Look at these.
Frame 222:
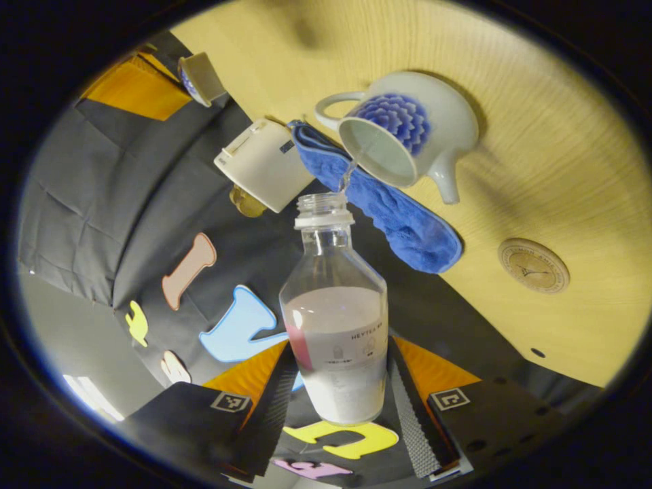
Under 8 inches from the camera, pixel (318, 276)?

Yes

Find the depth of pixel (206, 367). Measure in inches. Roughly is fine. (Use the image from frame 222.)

22 inches

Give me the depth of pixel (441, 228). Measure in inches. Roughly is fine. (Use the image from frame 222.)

11 inches

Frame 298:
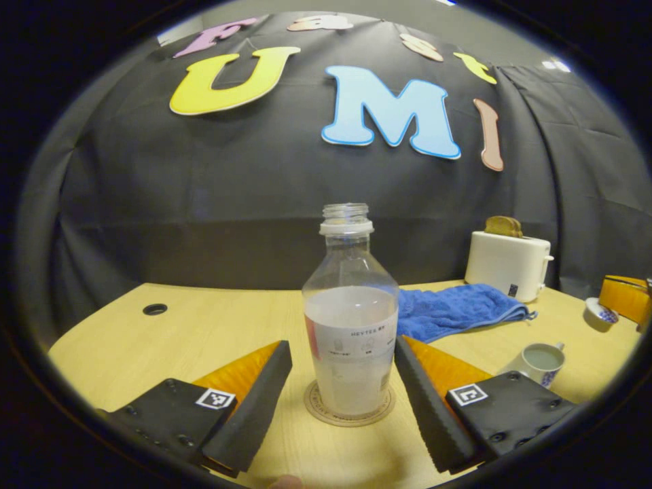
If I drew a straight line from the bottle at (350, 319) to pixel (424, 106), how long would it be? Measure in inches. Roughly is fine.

26 inches

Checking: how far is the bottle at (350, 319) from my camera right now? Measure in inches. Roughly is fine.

4 inches

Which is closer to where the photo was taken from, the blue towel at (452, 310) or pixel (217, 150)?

The blue towel at (452, 310)

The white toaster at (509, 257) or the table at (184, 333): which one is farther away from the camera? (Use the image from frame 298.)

The white toaster

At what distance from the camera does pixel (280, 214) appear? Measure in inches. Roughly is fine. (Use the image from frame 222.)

21 inches

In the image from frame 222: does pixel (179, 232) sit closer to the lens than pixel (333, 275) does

No

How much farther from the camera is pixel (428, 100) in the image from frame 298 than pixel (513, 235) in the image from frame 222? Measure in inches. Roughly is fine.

11 inches

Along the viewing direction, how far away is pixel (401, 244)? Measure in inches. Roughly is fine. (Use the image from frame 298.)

19 inches

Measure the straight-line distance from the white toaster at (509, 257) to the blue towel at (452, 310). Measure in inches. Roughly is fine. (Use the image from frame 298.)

9 inches

